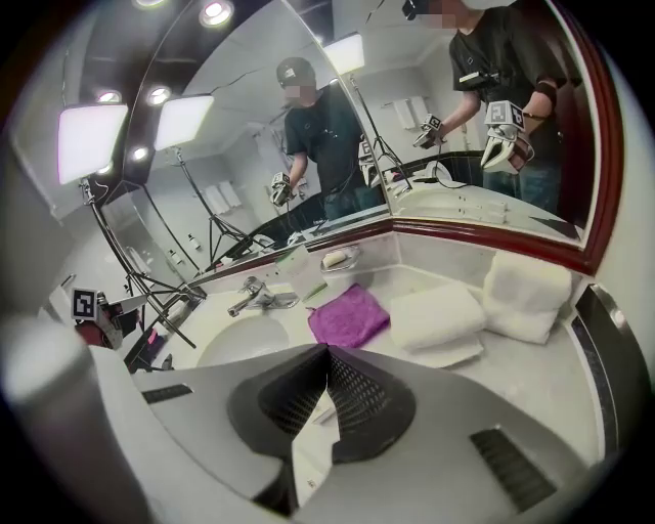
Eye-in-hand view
3D dist the spot at pixel (191, 247) to the spot at pixel (460, 282) (mm) = 1951
the spot at pixel (305, 338) observed depth (mm) = 331
the spot at pixel (464, 307) camera depth (mm) = 164
the spot at pixel (375, 148) depth estimate (mm) = 253
the spot at pixel (303, 337) depth (mm) = 335
